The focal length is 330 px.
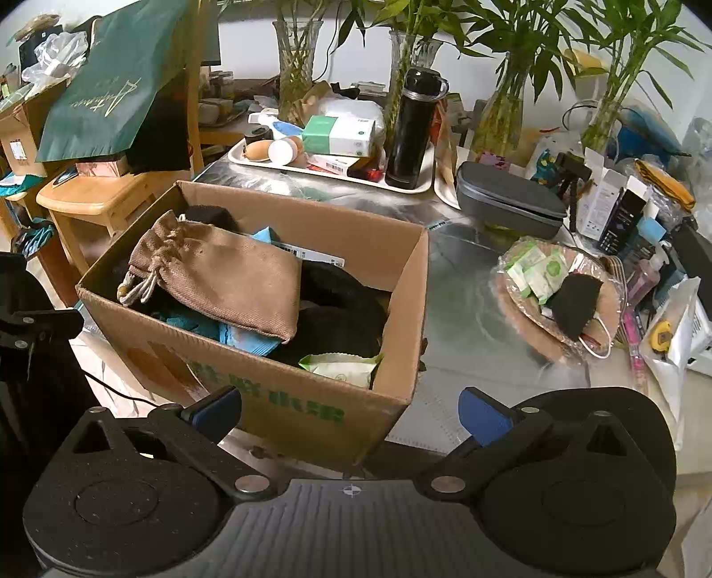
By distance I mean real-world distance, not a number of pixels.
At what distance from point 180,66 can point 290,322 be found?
34.46 inches

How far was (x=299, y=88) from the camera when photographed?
2.122 ft

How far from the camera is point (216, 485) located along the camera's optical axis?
55mm

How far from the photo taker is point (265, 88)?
106.2 cm

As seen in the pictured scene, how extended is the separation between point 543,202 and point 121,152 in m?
0.942

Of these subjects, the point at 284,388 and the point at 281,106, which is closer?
the point at 284,388

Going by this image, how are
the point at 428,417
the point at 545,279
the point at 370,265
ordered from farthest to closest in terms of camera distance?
the point at 545,279 → the point at 428,417 → the point at 370,265

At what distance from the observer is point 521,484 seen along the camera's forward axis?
0.172 ft

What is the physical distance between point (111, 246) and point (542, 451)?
1.040 ft

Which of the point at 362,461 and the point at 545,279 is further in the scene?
the point at 545,279

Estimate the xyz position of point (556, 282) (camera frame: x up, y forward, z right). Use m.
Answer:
(0.043, 0.457, 0.324)

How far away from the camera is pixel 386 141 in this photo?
25.53 inches

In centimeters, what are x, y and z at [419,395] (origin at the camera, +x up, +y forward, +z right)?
(-9.9, 37.3, 7.8)

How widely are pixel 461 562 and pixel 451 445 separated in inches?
13.16

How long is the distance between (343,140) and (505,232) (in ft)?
1.154

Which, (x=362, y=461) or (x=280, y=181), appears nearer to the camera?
(x=362, y=461)

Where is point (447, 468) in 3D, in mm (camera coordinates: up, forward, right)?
(-33, 61, 20)

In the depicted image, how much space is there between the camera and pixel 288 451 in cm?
29.5

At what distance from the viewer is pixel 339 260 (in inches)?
12.73

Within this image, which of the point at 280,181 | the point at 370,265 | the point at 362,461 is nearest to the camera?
the point at 362,461

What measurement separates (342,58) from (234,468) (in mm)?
1350

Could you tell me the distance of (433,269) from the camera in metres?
0.497

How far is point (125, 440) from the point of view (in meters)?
0.062
